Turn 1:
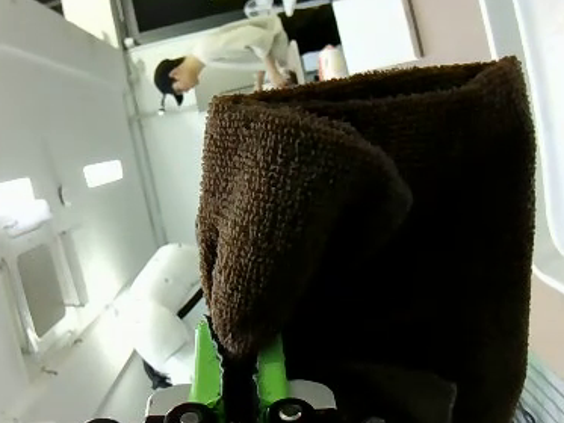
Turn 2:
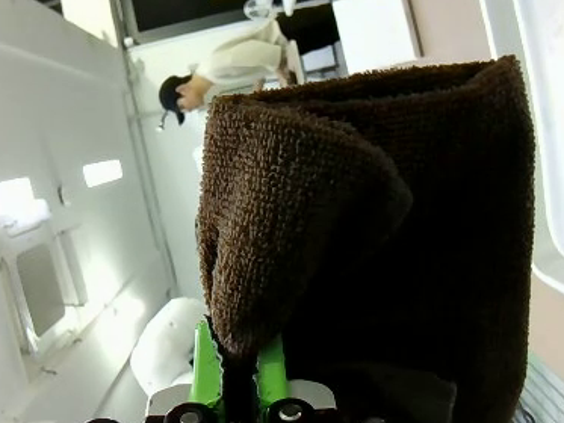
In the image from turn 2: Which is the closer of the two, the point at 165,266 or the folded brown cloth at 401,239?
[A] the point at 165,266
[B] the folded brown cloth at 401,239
B
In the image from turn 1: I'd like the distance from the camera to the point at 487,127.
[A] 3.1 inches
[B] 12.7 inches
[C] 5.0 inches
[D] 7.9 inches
C
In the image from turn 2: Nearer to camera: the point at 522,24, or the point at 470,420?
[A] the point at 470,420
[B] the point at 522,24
A
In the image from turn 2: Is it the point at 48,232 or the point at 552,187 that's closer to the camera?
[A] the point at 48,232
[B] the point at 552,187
B
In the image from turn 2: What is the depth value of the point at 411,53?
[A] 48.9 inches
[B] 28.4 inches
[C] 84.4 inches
B
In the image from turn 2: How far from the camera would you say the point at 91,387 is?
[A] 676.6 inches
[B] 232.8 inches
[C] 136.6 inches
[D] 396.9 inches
C
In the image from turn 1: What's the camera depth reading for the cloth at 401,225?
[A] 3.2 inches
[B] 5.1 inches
B
